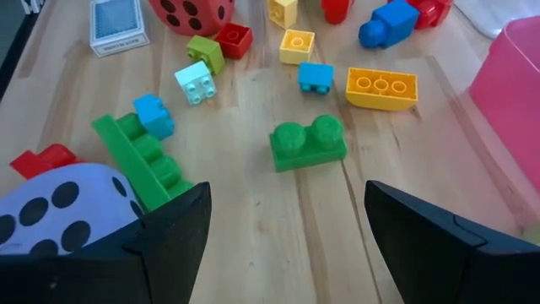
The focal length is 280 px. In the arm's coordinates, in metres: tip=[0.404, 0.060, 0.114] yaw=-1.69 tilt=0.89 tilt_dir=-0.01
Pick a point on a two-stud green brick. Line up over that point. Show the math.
Two-stud green brick: at (307, 144)
Going straight down, the gripper lands at: (302, 253)
Error right in the picture: about 0.009 m
Error up in the picture: about 0.083 m
Picture right, in the arm's axes = (cos(yaw), sin(yaw)) = (cos(-1.69), sin(-1.69)) = (-0.119, -0.993)
Picture up, in the arm's axes = (-sin(yaw), cos(yaw)) = (0.993, -0.119)
Move = error right * picture right + error up * picture up = 0.009 * (-0.119, -0.993) + 0.083 * (0.993, -0.119) = (0.081, -0.019) m
Goal = tip + move = (0.404, 0.060) + (0.081, -0.019) = (0.485, 0.041) m
Distance to move = sqrt(0.081^2 + (-0.019)^2) = 0.083 m
Lined up to begin with (within 0.02 m)? 0.083 >= 0.02, so no
